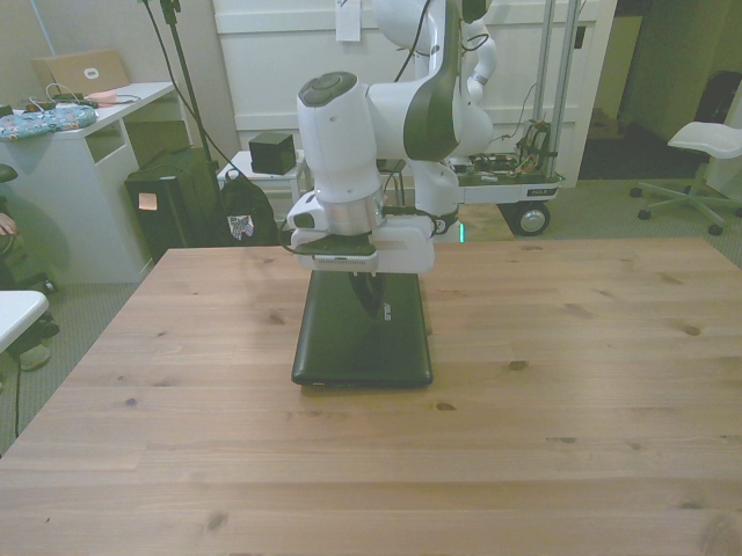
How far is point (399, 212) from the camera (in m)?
0.573
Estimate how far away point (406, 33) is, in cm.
65.4
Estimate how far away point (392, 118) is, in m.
0.542
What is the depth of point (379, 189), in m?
0.559
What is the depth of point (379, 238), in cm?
59.0
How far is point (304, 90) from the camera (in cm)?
50.0
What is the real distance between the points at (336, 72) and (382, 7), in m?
0.219
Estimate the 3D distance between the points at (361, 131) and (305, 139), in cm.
6.4
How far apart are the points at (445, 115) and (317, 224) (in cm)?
20.6
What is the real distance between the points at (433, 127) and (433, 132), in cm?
0.5
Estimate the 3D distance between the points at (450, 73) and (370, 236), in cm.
22.3
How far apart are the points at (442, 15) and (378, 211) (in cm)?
28.1
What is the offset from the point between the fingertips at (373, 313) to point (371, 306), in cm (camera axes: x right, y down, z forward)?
-0.4, -1.2, -2.4
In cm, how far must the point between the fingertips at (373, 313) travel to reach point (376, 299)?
4.3
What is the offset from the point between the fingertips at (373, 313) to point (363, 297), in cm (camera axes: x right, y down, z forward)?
-1.6, -2.7, -3.2
